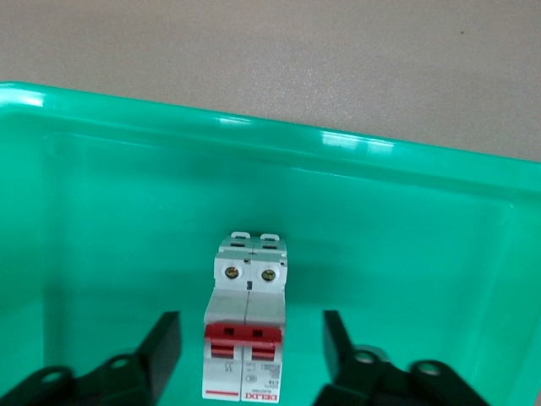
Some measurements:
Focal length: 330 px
Question: Which is closer to the gripper's jaws: the green tray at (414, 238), or the breaker?
Answer: The breaker.

